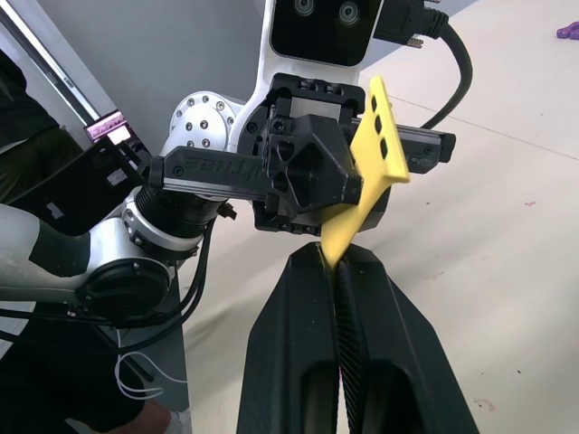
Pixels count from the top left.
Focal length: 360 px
Query: i need the depth for the spot at [422, 194]
No need to be exact. Write numbers in words.
Result: thirty-seven centimetres
Query: i need the depth for the spot at [46, 292]
No need to be exact. Write numbers in words.
Result: twenty-six centimetres
Query: i need the depth for the spot at [463, 53]
No need to be exact. Write numbers in words.
Result: eighteen centimetres
